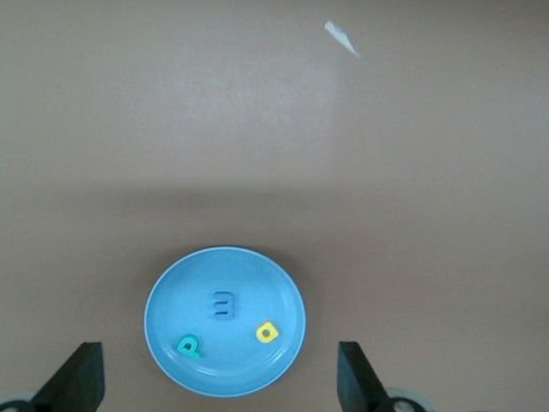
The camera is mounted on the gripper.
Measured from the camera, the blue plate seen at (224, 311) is 50.6 centimeters away.
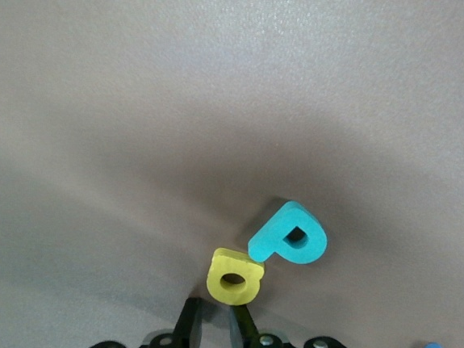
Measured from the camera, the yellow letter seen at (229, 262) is 13.4 centimeters away.
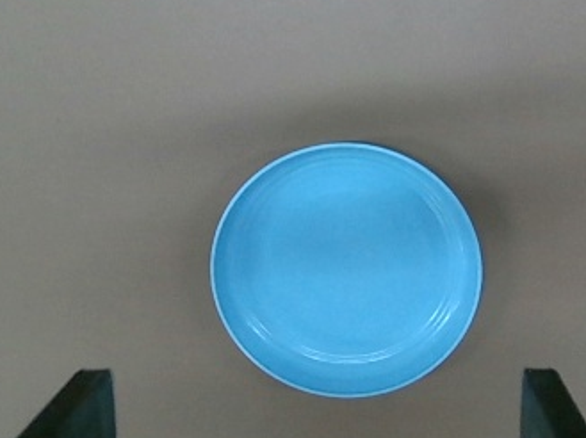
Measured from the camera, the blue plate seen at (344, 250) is 51.6 centimeters away.
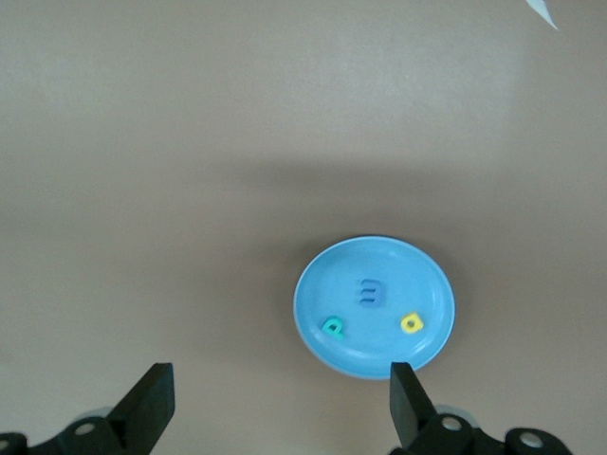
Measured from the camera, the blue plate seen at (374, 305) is 46.8 centimeters away.
